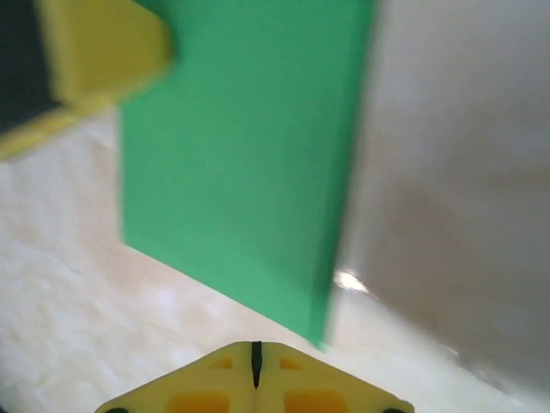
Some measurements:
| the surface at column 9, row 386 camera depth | 12.5 inches |
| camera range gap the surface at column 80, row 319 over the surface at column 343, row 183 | 4.2 inches |
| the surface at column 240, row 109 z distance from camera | 4.5 inches |
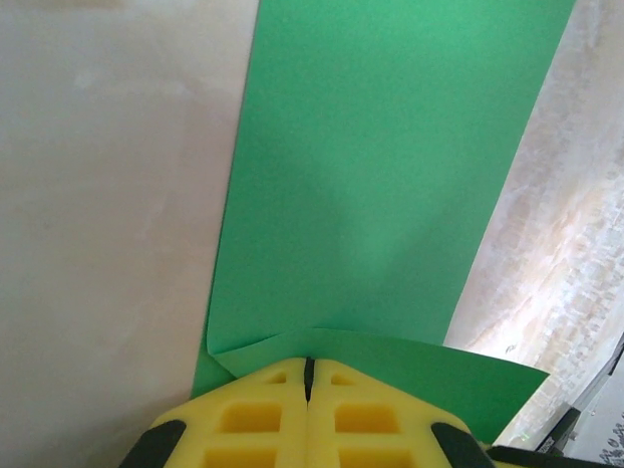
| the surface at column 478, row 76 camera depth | 3.8 inches |
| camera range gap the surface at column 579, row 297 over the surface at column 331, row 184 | 7.6 inches |
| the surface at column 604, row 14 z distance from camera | 5.2 inches |
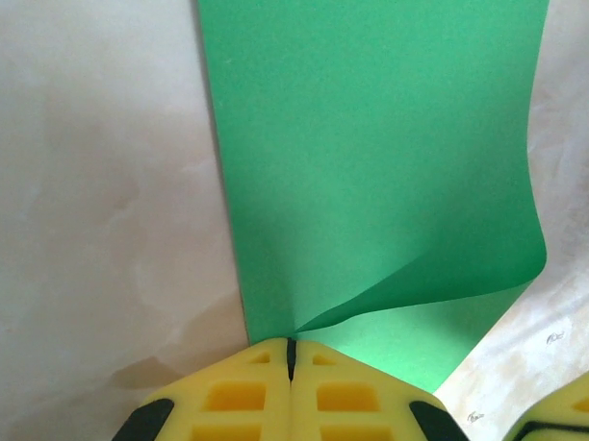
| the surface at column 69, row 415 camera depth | 2.9 inches |
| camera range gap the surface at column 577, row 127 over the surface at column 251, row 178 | 2.1 inches |
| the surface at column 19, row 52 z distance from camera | 2.1 inches |
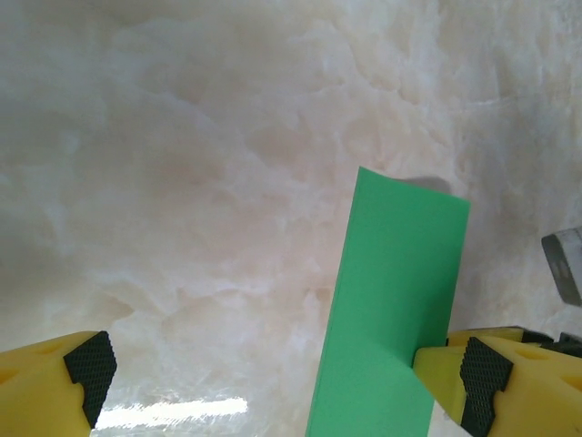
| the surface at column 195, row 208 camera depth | 5.4 inches |
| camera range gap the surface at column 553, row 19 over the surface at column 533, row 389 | 9.7 inches |
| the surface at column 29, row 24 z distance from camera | 4.0 inches |
